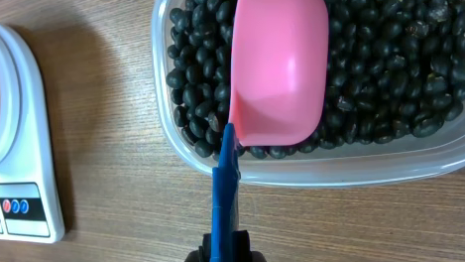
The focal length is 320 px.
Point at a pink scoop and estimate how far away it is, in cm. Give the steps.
Pixel: (281, 25)
Endpoints: (231, 61), (325, 66)
Apparent span = √((325 − 231)² + (66 − 61)²) = 94 px
Real span ≈ 3.7 cm
Distance from the camera = focal length × real span ÷ apparent span = 320 × 3.7 ÷ 94 = 12.6 cm
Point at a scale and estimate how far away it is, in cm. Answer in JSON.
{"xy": [5, 188], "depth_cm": 31.2}
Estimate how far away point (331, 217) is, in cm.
21.1
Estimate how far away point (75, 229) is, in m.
0.310
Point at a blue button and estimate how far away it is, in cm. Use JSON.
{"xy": [25, 202], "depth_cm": 30.5}
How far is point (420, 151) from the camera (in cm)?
13.0
